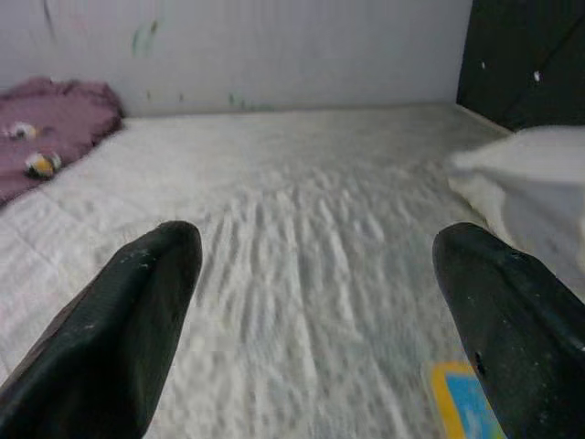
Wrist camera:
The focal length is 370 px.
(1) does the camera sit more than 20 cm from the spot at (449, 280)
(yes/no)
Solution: no
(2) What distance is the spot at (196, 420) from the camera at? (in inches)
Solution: 13.7 in
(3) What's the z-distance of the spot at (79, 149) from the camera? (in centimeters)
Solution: 102.2 cm
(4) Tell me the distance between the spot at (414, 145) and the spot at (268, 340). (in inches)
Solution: 28.9 in
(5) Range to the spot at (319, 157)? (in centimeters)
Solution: 93.0 cm
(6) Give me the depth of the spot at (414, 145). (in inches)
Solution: 38.7 in
